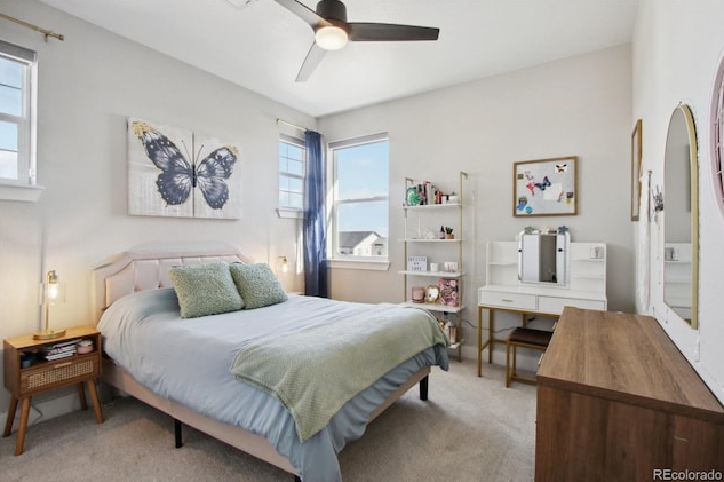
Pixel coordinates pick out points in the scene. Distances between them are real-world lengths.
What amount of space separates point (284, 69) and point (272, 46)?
397 millimetres

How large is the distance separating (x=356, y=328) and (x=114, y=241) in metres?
2.09

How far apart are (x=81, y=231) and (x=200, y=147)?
47.9 inches

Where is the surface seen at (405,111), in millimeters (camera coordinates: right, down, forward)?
(499, -1483, 4002)

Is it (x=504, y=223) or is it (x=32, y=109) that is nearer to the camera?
(x=32, y=109)

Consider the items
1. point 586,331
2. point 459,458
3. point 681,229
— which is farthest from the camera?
point 459,458

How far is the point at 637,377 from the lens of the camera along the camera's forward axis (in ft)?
3.63

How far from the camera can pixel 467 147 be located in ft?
11.9

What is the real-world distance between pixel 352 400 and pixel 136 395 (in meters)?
1.59

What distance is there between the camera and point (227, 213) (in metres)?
3.51

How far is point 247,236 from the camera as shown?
3.77 m

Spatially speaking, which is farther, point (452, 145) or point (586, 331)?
point (452, 145)

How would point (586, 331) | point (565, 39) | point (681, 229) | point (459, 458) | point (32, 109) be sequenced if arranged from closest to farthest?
point (681, 229) < point (586, 331) < point (459, 458) < point (32, 109) < point (565, 39)

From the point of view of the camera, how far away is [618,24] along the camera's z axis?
8.64 feet

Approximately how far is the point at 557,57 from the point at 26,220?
14.2ft

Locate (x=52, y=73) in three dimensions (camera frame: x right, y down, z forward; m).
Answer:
(-2.15, -1.16, 2.42)

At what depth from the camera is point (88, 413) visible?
2486 millimetres

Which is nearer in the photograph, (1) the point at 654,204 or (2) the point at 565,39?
(1) the point at 654,204

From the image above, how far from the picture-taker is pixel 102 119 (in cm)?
268

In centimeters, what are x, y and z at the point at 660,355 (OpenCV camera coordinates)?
(111, 43, 130)

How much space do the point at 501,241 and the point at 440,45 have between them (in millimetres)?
1854

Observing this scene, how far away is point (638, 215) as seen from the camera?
95.9 inches

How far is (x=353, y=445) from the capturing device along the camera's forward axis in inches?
81.8
